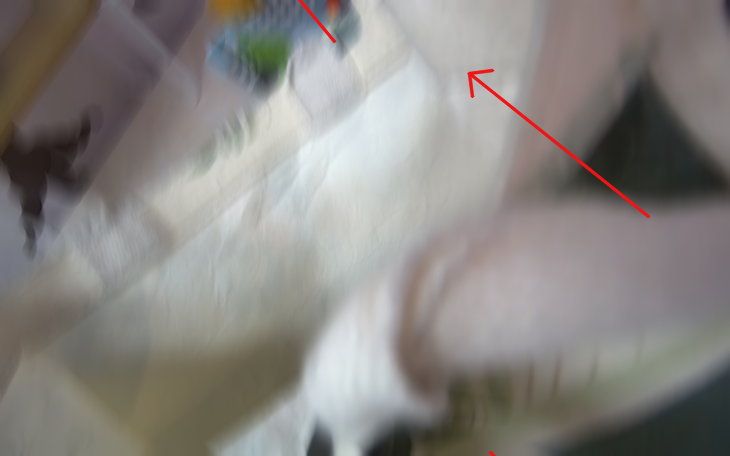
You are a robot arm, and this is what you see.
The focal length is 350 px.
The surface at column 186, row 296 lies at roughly twenty-one centimetres from the camera.
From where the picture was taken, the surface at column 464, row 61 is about ten centimetres away.
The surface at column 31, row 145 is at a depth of fifty-four centimetres.
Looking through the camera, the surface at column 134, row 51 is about fifty-nine centimetres away.
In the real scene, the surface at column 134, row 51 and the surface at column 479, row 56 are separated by seventy-one centimetres, point to point.
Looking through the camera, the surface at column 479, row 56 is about nine centimetres away.
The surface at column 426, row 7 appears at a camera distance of ten centimetres.
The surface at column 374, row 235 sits twenty-two centimetres from the camera.
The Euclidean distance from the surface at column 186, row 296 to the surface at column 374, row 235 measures twelve centimetres.
